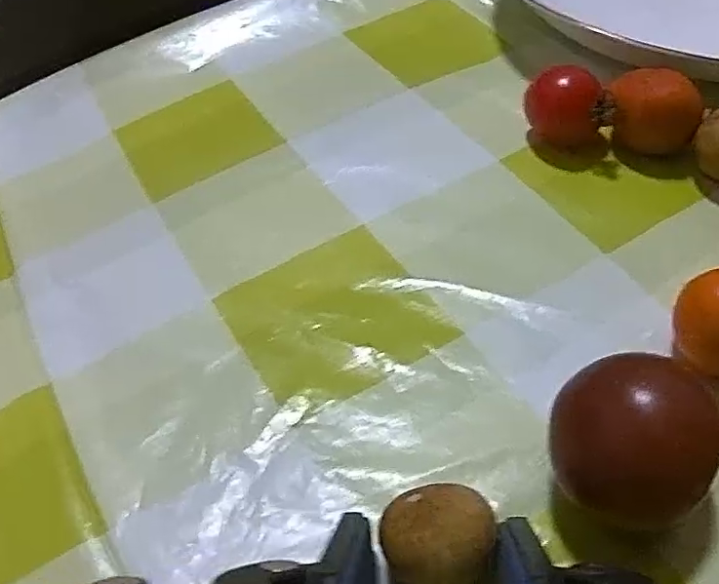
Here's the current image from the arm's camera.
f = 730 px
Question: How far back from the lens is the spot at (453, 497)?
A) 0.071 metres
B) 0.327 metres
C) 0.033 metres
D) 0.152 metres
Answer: D) 0.152 metres

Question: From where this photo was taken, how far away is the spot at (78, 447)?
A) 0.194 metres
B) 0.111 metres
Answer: A) 0.194 metres

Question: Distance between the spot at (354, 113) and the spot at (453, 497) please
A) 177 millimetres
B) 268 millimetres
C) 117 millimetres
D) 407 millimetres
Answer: A) 177 millimetres

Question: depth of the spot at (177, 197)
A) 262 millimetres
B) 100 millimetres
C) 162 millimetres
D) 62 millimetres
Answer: A) 262 millimetres

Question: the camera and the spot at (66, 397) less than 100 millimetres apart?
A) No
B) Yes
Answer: A) No

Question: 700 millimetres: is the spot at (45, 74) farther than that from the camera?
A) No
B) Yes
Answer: A) No

